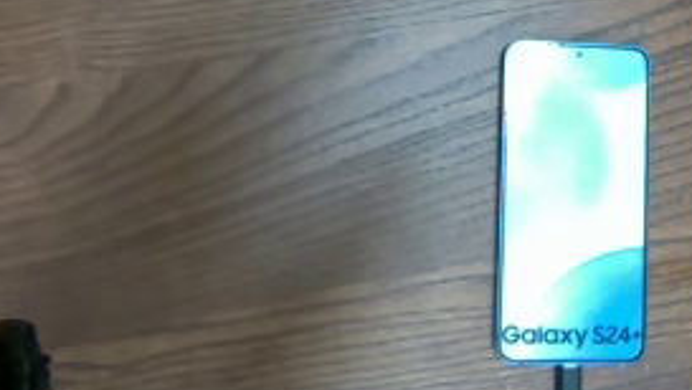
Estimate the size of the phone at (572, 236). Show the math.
Real size ≈ 15.7 cm
Endpoints: (570, 361), (576, 44)
Size in the image = √((576 − 570)² + (361 − 44)²) = 317 px
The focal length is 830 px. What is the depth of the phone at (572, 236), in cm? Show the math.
Depth = focal length × real size ÷ size in the image = 830 × 15.7 ÷ 317 = 41.1 cm
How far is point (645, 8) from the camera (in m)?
0.434
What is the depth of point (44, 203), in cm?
38.4
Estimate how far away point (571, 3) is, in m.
0.428
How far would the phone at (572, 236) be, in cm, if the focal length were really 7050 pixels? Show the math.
Depth = focal length × real size ÷ size in the image = 7050 × 15.7 ÷ 317 = 349.2 cm
